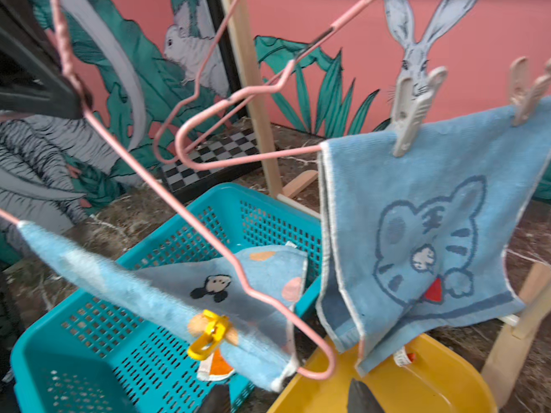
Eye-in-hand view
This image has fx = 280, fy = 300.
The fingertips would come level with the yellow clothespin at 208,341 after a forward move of 8 cm.
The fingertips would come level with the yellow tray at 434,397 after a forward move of 14 cm.
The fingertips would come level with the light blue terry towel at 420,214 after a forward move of 21 cm.
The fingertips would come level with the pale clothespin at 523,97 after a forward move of 21 cm.
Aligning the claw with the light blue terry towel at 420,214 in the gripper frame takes 14 cm right and 2 cm down.
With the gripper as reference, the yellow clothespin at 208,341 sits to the left.
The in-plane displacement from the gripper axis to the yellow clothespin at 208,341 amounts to 5 cm left and 6 cm down.
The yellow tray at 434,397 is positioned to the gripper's right.
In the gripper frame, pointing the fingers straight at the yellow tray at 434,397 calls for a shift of 16 cm right and 20 cm down.
